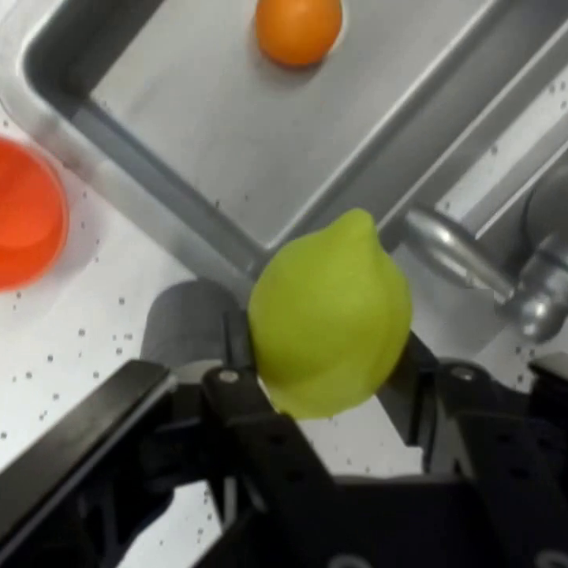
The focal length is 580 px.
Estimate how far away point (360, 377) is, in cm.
14.3
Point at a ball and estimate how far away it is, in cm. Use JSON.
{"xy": [298, 31], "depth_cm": 25.4}
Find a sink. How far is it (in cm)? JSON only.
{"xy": [219, 118], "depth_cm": 28.8}
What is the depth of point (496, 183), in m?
0.240
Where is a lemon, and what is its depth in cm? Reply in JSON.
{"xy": [333, 308], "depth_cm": 13.6}
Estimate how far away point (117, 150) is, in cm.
26.0
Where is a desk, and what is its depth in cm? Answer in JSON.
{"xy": [31, 356], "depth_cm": 26.7}
